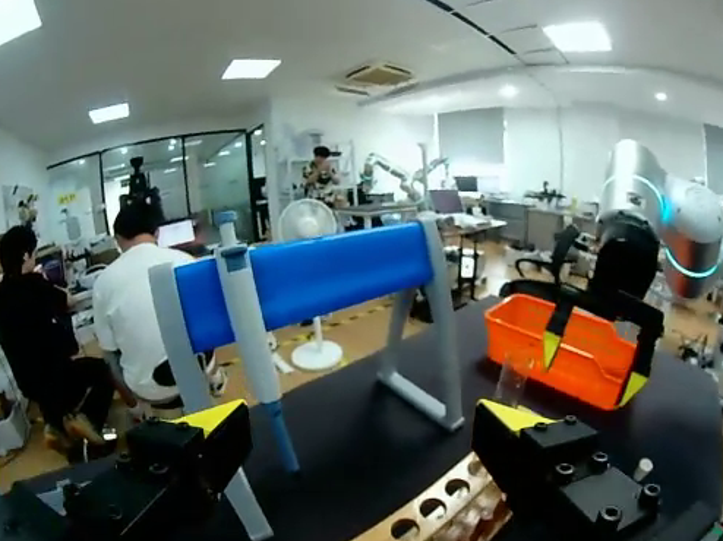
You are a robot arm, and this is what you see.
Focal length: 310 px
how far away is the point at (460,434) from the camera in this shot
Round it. 36 centimeters.
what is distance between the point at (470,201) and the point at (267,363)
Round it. 552 centimeters.
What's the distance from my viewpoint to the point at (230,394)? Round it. 159 centimeters.
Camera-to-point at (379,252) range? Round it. 31 centimeters.
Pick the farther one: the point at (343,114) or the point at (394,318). The point at (343,114).
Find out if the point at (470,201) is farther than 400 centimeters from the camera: Yes.
